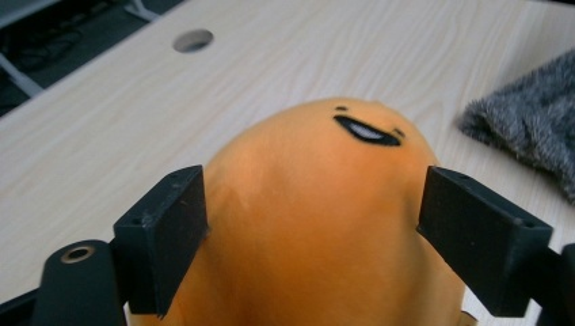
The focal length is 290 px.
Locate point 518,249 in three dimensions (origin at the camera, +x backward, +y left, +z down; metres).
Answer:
(-0.064, -0.051, 0.019)

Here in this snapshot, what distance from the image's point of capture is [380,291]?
0.104 m

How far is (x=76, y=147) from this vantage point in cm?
26.9

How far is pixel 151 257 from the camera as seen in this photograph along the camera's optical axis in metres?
0.064

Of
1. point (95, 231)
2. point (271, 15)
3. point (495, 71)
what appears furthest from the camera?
point (271, 15)

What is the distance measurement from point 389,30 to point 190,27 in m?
0.241

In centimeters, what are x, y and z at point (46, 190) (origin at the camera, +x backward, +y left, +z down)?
(-24.3, 20.0, 2.4)

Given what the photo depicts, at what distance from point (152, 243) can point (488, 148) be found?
24.4cm

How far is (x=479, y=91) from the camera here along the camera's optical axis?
0.257 m

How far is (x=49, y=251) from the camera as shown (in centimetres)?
21.0

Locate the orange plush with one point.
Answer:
[305, 163]

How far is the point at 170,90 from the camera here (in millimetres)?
301

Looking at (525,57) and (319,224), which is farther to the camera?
(525,57)

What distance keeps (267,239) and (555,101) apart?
0.222 m

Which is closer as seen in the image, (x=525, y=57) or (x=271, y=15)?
(x=525, y=57)

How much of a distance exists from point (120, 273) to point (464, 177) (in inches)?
3.81

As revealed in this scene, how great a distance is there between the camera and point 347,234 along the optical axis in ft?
0.387

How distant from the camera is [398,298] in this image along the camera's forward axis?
104mm
